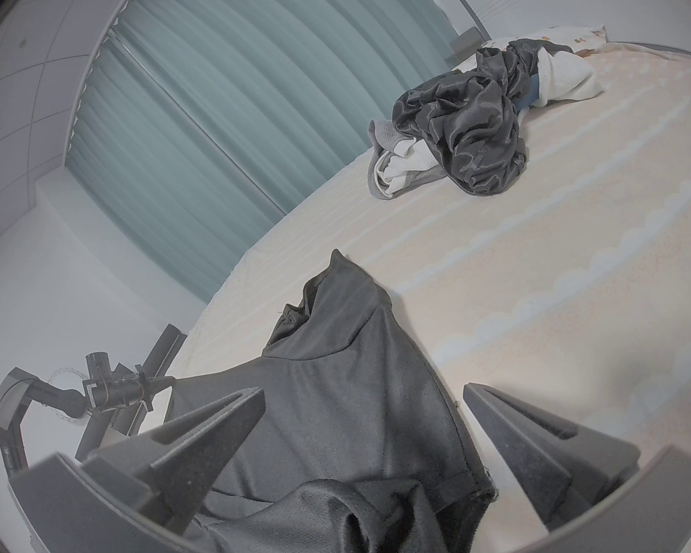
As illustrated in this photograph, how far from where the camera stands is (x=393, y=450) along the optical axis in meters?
0.101

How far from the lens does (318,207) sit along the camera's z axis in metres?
0.765

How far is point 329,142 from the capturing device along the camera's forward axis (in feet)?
4.323

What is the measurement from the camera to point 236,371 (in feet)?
0.961

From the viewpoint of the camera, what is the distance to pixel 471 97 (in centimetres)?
19.2

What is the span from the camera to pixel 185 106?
3.731 ft

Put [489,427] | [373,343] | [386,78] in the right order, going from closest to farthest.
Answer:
[489,427], [373,343], [386,78]

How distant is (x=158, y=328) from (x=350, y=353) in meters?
2.581

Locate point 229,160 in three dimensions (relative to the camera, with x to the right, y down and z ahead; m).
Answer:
(-0.853, -0.842, 1.404)

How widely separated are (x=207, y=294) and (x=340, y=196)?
7.400ft

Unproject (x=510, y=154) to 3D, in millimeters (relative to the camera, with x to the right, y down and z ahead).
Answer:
(169, -127, 175)

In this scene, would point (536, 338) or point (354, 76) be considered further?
point (354, 76)

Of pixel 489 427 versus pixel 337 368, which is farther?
pixel 337 368

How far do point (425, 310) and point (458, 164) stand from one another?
16.5 centimetres

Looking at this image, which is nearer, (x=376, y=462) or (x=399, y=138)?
(x=376, y=462)

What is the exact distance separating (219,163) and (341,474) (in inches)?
73.57

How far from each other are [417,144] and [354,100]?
1248 mm

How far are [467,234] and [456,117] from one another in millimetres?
142

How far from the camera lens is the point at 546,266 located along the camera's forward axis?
11.2cm

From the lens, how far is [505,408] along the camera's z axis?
6.1 cm

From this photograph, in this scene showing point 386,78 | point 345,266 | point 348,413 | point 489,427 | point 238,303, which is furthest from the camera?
point 386,78

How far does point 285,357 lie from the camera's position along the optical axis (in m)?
0.245

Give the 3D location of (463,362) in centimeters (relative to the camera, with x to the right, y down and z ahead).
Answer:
(7.1, 5.2, 11.7)
